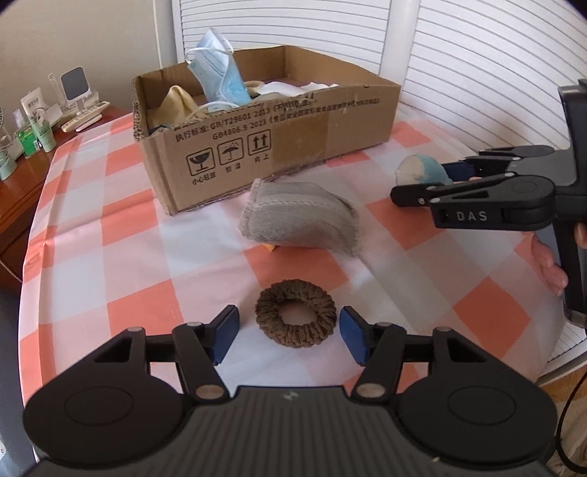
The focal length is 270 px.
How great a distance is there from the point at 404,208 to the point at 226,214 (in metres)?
0.15

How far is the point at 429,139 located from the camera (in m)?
0.31

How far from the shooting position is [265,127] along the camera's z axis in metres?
0.20

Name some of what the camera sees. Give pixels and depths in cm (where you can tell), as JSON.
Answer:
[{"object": "brown knitted hair scrunchie", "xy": [295, 313], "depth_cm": 15.7}, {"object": "grey lace-edged pouch", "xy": [301, 217]}, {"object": "wooden nightstand", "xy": [22, 183]}, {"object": "cardboard box", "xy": [278, 146], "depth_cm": 21.7}]

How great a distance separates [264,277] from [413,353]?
0.379 feet

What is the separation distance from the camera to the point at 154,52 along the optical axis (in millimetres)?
694

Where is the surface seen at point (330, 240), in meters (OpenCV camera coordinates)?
(0.027, -0.004, 0.180)

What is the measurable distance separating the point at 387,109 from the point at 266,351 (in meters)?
0.25

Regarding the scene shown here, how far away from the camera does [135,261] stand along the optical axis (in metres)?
0.19

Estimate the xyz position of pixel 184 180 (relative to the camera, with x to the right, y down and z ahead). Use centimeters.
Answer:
(-7.9, -5.0, 19.2)

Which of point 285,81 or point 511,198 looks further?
point 285,81

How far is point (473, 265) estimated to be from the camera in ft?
0.62

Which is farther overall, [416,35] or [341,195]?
[416,35]

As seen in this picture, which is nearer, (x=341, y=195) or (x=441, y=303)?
(x=441, y=303)

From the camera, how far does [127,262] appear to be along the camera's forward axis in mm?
186

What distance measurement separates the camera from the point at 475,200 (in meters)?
0.13

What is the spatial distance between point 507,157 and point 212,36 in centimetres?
33.0

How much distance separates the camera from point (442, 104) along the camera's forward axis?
382mm
